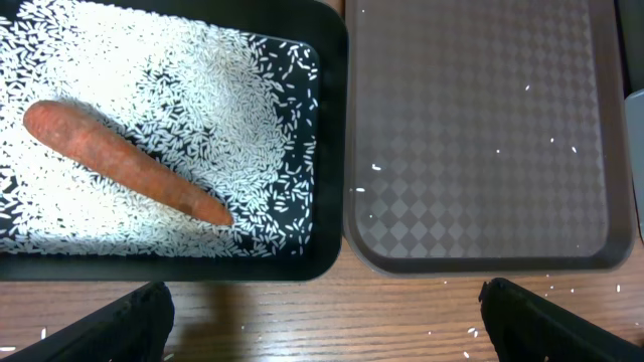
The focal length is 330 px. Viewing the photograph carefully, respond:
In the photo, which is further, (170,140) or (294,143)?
(294,143)

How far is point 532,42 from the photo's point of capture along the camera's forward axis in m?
0.325

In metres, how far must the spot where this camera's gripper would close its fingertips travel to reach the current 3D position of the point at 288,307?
0.151

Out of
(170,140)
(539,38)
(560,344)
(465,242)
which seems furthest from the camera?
(539,38)

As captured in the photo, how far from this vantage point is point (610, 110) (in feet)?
1.104

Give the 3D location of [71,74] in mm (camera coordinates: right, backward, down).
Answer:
(-163, -209, -69)

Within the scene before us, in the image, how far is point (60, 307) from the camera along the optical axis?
19.6 centimetres

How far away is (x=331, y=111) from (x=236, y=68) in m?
0.076

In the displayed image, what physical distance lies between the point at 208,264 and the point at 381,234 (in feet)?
0.421

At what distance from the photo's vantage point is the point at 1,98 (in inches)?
7.79

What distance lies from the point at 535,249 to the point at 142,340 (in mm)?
320

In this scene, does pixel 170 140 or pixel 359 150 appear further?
pixel 359 150

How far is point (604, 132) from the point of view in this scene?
33.5cm

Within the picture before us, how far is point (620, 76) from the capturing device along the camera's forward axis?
0.343 metres

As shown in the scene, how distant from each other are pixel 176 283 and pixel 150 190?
0.065 meters

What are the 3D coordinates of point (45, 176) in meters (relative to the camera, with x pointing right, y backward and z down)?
(-0.171, -0.198, -0.003)

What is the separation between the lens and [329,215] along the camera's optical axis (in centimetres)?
22.5

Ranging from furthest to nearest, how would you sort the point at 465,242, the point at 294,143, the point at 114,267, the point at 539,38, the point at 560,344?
1. the point at 539,38
2. the point at 465,242
3. the point at 294,143
4. the point at 114,267
5. the point at 560,344

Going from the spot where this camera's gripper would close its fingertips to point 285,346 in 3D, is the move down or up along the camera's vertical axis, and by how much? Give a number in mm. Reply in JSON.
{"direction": "down", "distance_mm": 83}

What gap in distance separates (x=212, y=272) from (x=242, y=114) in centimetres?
11.1

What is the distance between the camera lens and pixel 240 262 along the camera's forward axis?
223mm

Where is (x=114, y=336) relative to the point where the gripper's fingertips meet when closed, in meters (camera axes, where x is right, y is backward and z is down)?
(-0.045, 0.025, 0.000)

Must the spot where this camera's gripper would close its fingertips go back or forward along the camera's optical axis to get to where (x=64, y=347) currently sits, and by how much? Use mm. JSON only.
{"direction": "back", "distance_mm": 37}

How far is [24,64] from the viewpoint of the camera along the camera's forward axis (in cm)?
20.3

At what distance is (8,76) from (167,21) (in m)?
0.101

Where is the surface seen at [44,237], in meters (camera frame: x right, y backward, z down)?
(-0.169, -0.195, 0.034)

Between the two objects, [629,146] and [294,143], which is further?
[629,146]
